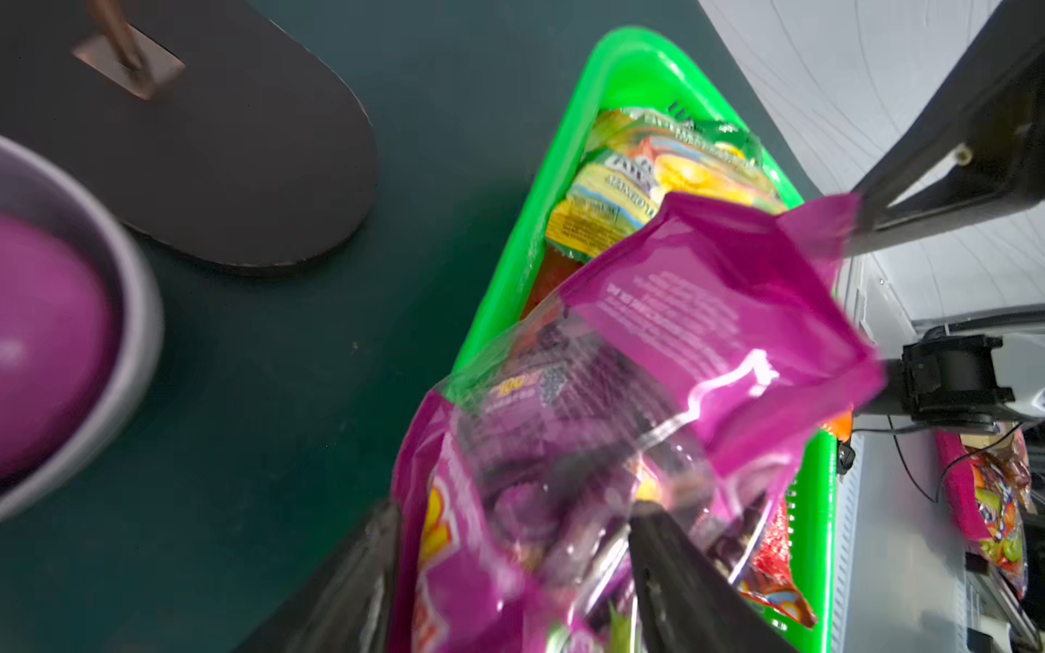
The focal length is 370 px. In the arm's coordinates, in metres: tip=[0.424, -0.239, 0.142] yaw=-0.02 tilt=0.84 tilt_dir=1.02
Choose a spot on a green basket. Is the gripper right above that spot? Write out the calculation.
Green basket: at (640, 71)
Where the gripper would land: (403, 462)
Offset right in the picture ≈ 0.109 m
Offset up in the picture ≈ 0.218 m
Picture right, in the arm's axes = (cos(yaw), sin(yaw)) = (cos(-0.02), sin(-0.02)) = (1.000, -0.020)
Picture up, in the arm's axes = (-sin(yaw), cos(yaw)) = (0.020, 1.000)
Move = offset right · picture right + offset up · picture up = 0.109 · (1.000, -0.020) + 0.218 · (0.020, 1.000) = (0.113, 0.216) m
New position = tip + move = (0.424, -0.239) + (0.113, 0.216) = (0.537, -0.023) m
Distance to move = √(0.113² + 0.216²) = 0.244 m
Lined up (within 0.02 m)? 0.244 ≥ 0.02, so no
